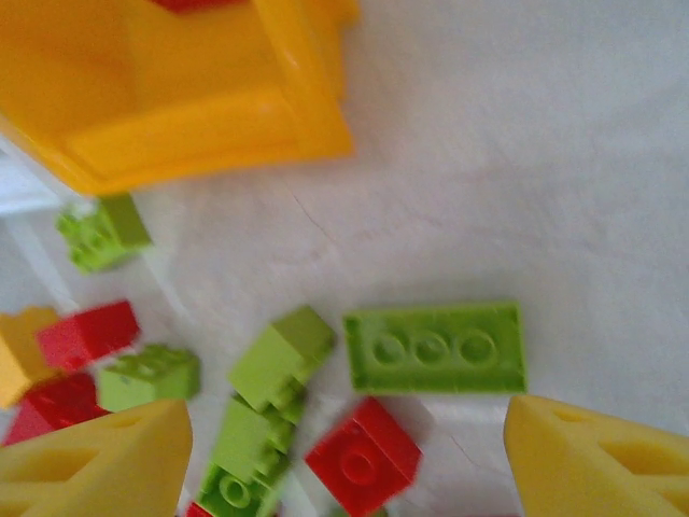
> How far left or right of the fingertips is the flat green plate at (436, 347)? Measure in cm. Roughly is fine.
3 centimetres to the right.
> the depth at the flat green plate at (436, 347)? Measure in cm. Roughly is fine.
15 centimetres.
